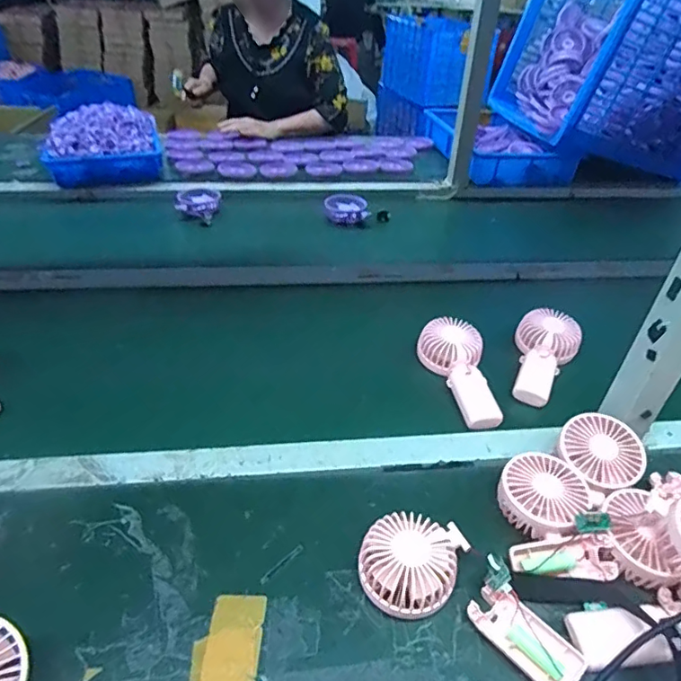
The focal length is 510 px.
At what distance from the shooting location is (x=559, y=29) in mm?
1574

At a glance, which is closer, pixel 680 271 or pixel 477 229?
pixel 680 271

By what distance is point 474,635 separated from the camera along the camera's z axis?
44.7cm

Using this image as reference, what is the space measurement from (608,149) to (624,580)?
1.203 metres

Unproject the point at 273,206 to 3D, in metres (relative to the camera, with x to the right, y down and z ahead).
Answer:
(-0.149, -0.300, 1.147)

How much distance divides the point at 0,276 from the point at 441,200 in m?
0.967

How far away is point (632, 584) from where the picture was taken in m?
0.486

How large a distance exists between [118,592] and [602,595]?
441 mm

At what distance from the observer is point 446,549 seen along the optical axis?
1.549ft

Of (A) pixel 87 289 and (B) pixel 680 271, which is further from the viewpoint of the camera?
(A) pixel 87 289

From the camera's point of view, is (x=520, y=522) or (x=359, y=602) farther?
(x=520, y=522)

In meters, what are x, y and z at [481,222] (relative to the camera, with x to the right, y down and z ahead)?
(0.335, -0.281, 1.225)

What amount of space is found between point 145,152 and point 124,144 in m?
0.075

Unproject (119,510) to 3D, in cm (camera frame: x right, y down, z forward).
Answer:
(-22.8, 17.5, 52.9)

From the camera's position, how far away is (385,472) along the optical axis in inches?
23.01

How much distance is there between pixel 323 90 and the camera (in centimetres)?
163.1

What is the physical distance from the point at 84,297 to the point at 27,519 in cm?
41.3

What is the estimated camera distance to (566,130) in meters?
1.275

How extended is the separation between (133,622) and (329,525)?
0.195 m

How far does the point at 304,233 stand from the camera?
43.78 inches

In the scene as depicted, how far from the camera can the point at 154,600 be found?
0.460 meters

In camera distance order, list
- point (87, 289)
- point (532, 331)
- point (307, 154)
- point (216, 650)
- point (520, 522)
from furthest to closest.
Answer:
point (307, 154)
point (87, 289)
point (532, 331)
point (520, 522)
point (216, 650)

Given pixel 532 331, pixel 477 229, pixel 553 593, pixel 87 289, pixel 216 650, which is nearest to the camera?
pixel 216 650
